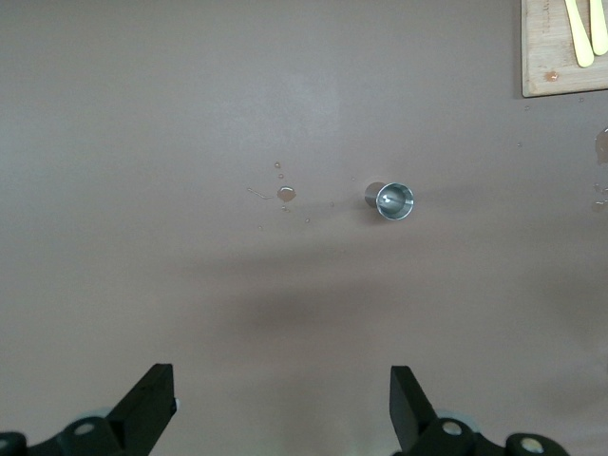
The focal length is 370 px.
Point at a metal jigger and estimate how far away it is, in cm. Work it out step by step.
Pixel: (391, 199)
Edges: (389, 183), (389, 219)
Size in pixels = 219 - 183 = 36 px
Physical size ≈ 5.0 cm
Depth = focal length * physical size / size in pixels = 370 * 5.0 / 36 = 51.4 cm
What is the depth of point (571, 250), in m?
0.601
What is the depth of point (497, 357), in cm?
63.6
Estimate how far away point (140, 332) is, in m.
0.616
